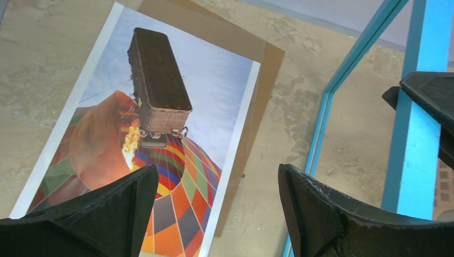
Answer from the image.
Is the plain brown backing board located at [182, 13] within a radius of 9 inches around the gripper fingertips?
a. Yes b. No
b. No
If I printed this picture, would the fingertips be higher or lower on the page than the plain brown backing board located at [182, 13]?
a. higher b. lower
b. lower
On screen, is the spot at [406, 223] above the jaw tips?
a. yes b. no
b. no
